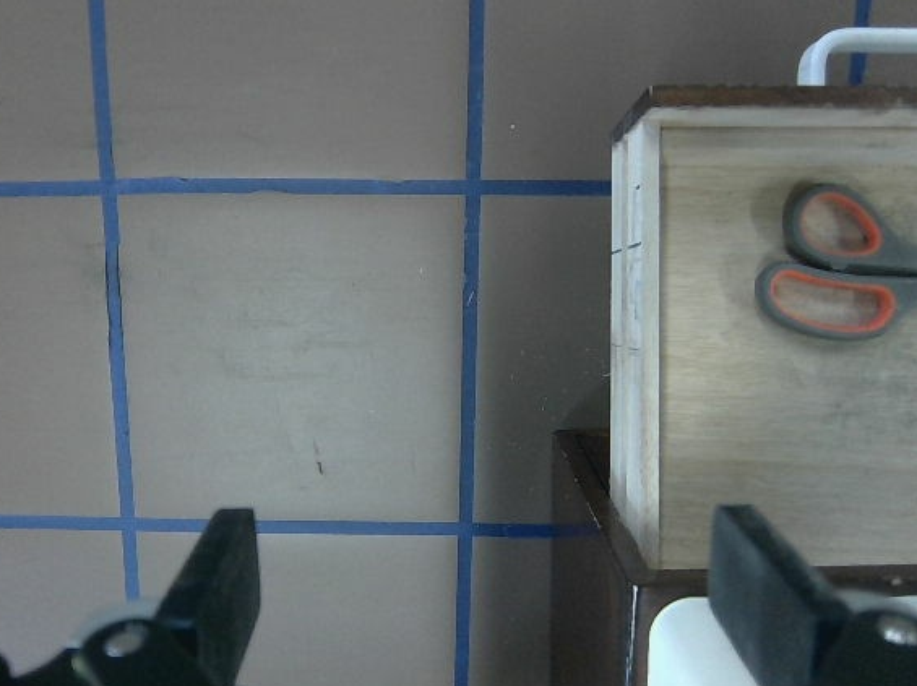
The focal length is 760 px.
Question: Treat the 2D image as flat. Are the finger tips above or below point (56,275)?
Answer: Below.

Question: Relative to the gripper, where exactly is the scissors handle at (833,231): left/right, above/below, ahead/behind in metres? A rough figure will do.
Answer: Right: 0.19 metres, up: 0.04 metres, forward: 0.25 metres.

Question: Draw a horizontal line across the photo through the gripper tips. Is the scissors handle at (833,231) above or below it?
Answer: Above.

